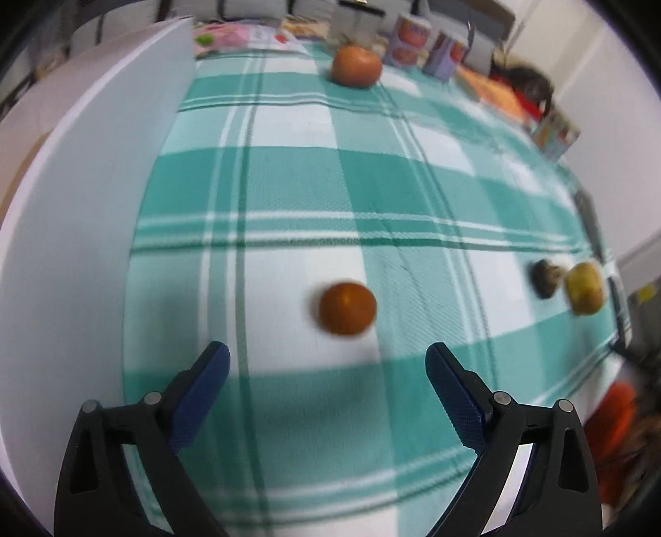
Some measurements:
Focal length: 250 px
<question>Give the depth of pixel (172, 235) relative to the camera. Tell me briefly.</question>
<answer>14.8 centimeters, roughly.</answer>
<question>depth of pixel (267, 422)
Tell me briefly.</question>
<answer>Roughly 11.8 centimeters.</answer>
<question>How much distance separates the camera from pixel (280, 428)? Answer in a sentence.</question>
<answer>I'd say 11.7 centimeters.</answer>
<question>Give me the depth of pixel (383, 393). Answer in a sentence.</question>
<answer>I'd say 13.5 centimeters.</answer>
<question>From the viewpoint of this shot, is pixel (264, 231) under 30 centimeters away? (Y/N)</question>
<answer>Y</answer>
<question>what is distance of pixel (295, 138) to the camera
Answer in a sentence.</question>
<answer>I'd estimate 20.5 centimeters.</answer>
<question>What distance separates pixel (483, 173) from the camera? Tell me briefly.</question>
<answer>Looks like 25.3 centimeters.</answer>
